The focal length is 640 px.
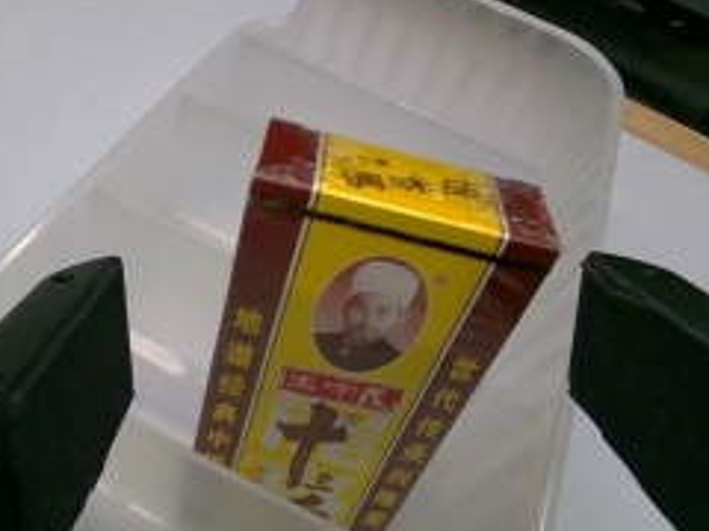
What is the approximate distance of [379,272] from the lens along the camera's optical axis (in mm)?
126

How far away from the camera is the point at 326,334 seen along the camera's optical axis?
5.38 inches

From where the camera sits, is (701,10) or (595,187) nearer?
(595,187)

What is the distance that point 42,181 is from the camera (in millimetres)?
253

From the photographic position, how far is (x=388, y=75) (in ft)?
0.904

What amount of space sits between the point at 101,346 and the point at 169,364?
146mm

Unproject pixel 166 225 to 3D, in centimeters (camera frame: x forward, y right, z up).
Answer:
(18.4, -5.5, 1.2)

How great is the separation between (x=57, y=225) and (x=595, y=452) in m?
0.210

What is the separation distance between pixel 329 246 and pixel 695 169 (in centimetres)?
33.7

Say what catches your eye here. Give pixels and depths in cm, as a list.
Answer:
- red-and-yellow seasoning box (367,328): 13.5 cm

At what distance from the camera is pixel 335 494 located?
0.570ft

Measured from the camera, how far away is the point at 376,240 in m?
0.121

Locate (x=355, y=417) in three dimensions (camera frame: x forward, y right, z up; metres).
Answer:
(0.153, 0.000, -0.036)

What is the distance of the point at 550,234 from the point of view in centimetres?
12.5

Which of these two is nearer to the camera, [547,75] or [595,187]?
[595,187]

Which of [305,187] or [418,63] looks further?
[418,63]

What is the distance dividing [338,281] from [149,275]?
98 millimetres

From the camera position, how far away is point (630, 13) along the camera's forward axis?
6.308ft
